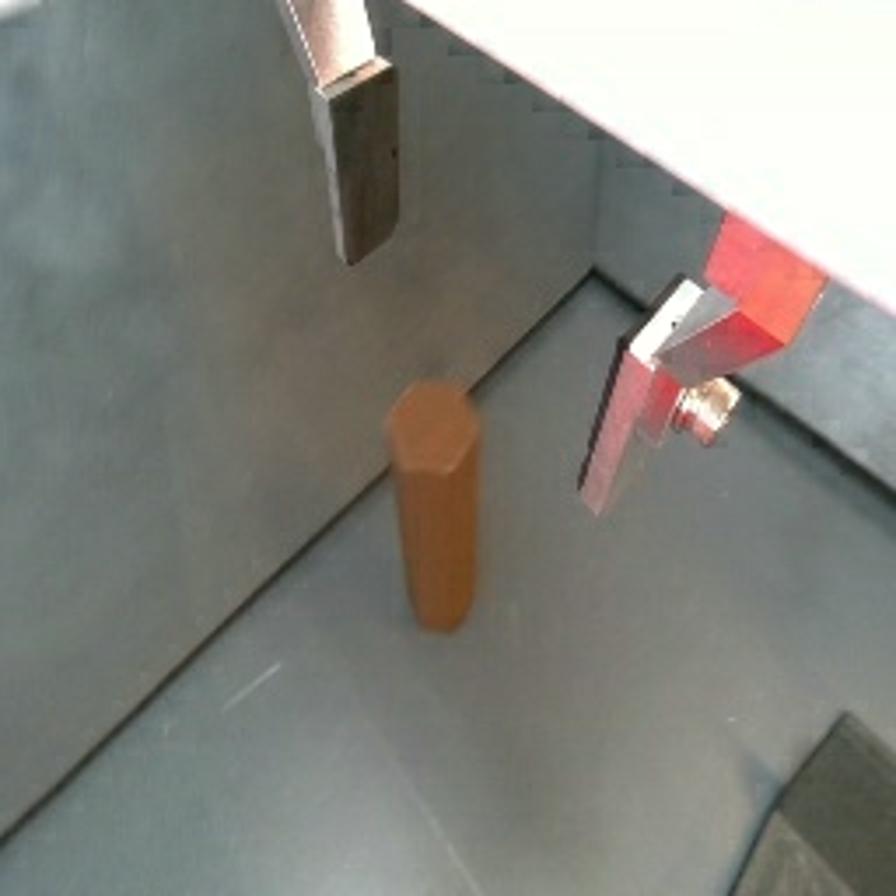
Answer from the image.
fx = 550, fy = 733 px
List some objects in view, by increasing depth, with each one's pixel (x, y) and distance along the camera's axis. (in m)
brown hexagonal prism: [435, 428], 0.189 m
dark gray block: [831, 831], 0.205 m

